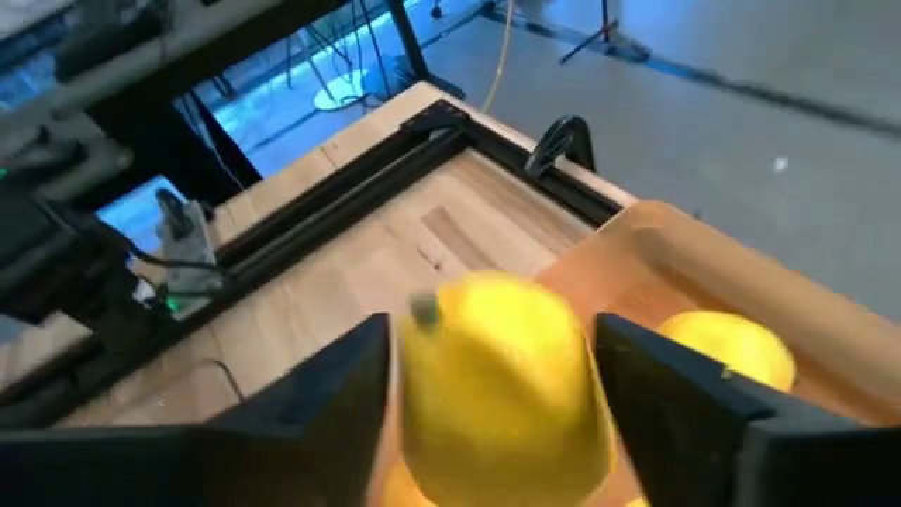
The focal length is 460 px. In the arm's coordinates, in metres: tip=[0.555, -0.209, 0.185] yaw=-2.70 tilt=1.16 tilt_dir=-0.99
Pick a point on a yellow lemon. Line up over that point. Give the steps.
Yellow lemon: at (493, 369)
Spot straight below the gripper: (504, 332)
Offset right in the image ≈ 0.000 m
Offset up in the image ≈ -0.017 m
Image right, in the arm's axes = (cos(yaw), sin(yaw)) = (cos(-2.70), sin(-2.70)) = (-0.904, -0.427)
Image up, in the arm's axes = (-sin(yaw), cos(yaw)) = (0.427, -0.904)
Move = offset right · image right + offset up · image up = 0.000 · (-0.904, -0.427) + (-0.017) · (0.427, -0.904) = (-0.007, 0.015) m
New position = tip + move = (0.555, -0.209) + (-0.007, 0.015) = (0.548, -0.194) m
Distance to move = √((-0.007)² + 0.015²) = 0.017 m
Lined up already (within 0.02 m)? 0.017 < 0.02, so yes
